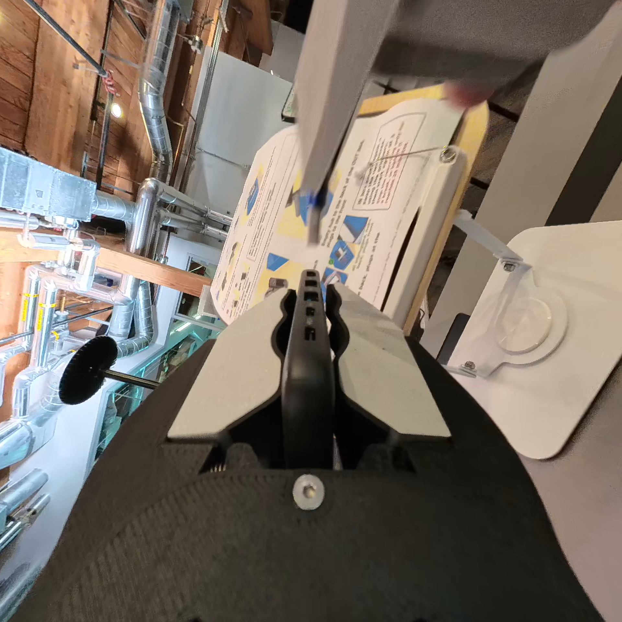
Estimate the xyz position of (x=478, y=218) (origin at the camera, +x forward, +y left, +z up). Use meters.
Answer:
(0.426, -0.273, 0.151)

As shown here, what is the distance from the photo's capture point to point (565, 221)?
11.11 inches

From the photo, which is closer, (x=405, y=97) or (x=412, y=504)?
(x=412, y=504)

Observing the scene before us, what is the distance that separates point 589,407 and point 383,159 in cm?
27.5

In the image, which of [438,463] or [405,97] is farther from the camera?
[405,97]

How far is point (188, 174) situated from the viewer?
395.4cm

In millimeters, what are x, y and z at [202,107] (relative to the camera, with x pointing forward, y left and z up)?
(3800, 1573, 2970)

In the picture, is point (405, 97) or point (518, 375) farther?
point (518, 375)

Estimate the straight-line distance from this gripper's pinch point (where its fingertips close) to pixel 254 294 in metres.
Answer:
0.213

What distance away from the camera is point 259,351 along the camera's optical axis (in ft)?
0.283

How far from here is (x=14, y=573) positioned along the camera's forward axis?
2.998 metres

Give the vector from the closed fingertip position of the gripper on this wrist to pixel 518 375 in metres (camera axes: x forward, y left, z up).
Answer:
(0.131, -0.217, -0.079)

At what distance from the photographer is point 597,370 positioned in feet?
0.697

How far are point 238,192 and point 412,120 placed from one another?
176.50 inches

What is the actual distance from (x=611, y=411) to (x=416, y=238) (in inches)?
7.85

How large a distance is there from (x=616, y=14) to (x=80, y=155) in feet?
11.079

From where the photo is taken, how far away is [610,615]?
17.0 cm

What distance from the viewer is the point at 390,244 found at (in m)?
0.221

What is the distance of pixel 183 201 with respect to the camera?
3.205m

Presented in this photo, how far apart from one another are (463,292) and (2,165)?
7.400 ft

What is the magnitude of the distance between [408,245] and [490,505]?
18.7cm

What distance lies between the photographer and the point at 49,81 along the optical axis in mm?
2148

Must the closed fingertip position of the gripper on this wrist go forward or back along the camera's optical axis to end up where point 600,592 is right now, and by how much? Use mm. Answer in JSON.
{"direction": "forward", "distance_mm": 35}

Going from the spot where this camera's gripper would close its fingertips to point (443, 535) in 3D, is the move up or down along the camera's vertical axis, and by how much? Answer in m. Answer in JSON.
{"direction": "down", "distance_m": 0.048}

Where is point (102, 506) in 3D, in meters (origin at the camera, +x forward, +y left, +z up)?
(0.051, 0.040, -0.038)

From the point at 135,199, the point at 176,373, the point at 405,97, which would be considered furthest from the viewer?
the point at 135,199

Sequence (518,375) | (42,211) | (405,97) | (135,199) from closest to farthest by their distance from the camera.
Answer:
(405,97) → (518,375) → (42,211) → (135,199)
